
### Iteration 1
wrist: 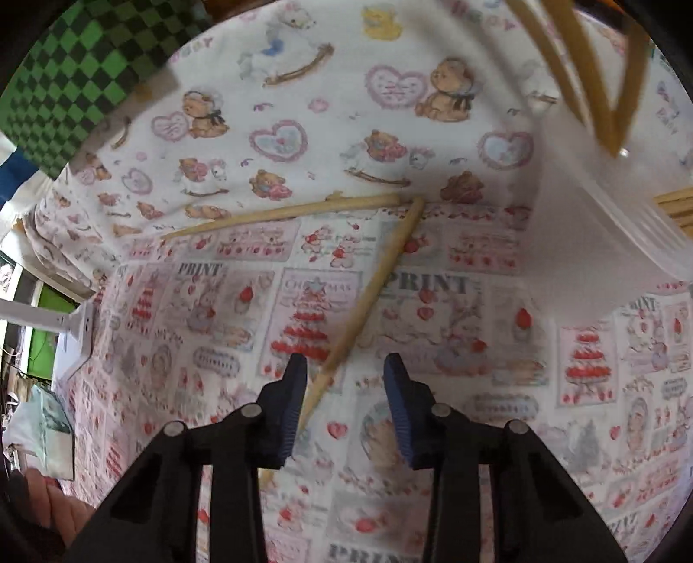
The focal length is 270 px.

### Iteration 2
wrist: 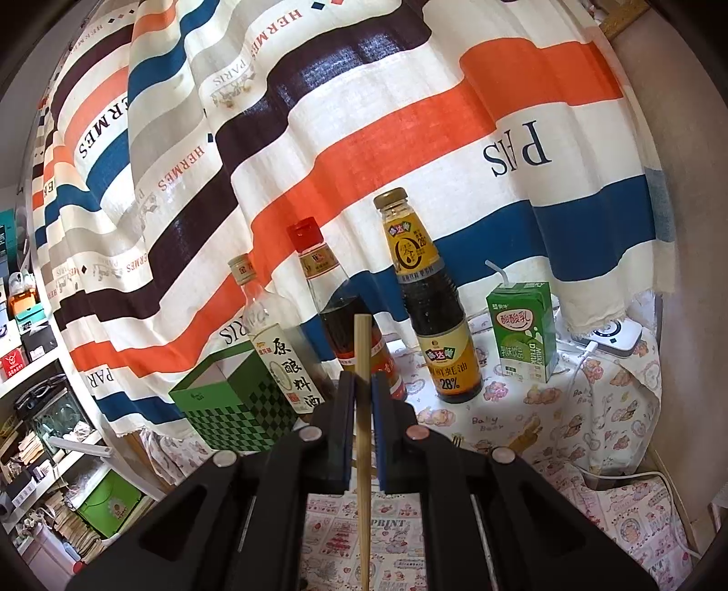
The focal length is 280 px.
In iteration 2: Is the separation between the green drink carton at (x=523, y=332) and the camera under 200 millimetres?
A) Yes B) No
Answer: B

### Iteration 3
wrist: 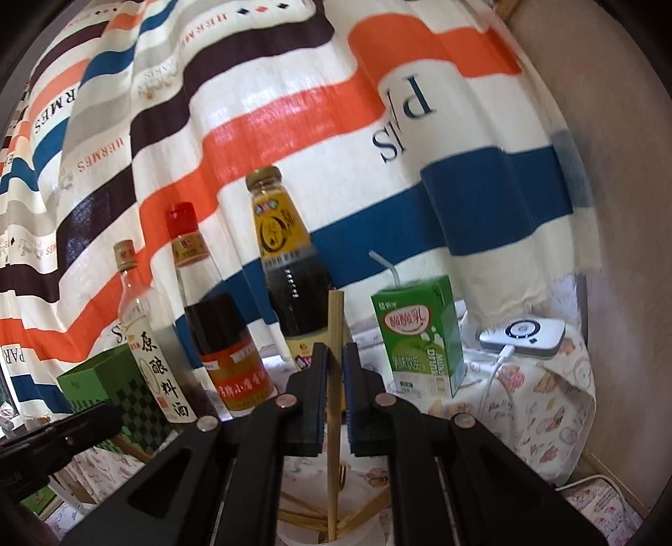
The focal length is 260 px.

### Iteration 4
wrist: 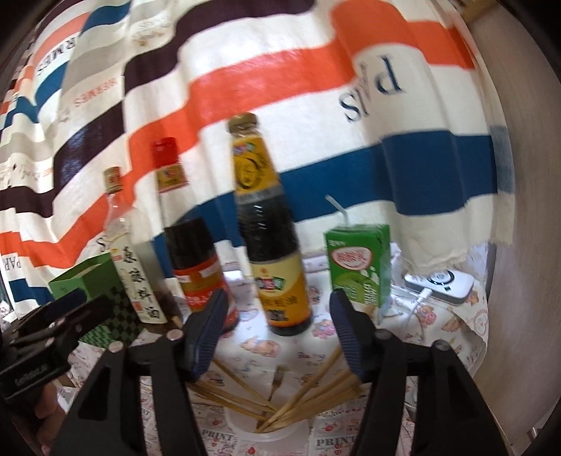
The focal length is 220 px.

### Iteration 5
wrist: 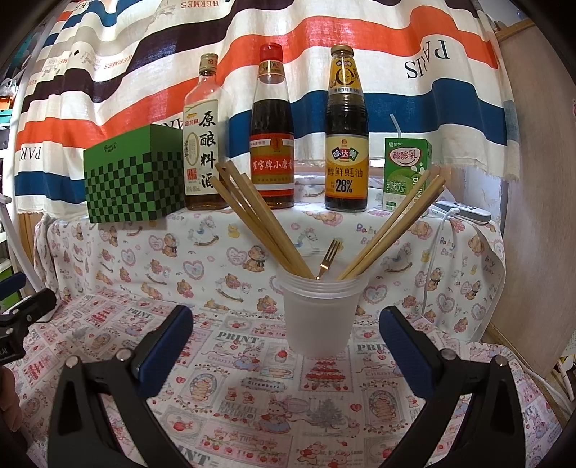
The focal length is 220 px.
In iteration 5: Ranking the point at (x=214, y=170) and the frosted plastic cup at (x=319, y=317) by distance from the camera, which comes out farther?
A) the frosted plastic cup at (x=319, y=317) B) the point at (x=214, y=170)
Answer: B
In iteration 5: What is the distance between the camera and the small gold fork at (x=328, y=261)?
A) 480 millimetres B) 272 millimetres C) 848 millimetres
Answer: B
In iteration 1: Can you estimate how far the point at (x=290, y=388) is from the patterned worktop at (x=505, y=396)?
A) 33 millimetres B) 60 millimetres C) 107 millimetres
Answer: C
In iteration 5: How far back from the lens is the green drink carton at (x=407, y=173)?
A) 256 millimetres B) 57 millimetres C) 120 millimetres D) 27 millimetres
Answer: A
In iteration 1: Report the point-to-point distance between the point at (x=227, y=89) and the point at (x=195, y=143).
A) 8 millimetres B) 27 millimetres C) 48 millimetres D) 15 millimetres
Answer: C
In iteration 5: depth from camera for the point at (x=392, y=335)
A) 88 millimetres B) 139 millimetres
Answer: A
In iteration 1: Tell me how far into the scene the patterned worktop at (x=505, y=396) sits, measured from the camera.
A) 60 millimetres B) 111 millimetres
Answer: B
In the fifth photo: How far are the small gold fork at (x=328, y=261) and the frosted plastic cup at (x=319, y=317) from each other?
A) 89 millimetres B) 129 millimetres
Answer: A
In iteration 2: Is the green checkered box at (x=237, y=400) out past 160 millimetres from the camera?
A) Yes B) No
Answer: A
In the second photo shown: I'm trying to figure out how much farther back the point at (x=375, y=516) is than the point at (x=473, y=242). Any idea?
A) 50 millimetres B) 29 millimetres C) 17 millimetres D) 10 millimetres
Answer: A
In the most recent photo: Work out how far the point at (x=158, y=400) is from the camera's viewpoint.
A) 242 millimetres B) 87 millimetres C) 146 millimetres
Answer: C
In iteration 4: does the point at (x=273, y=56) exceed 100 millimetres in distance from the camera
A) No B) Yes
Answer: B
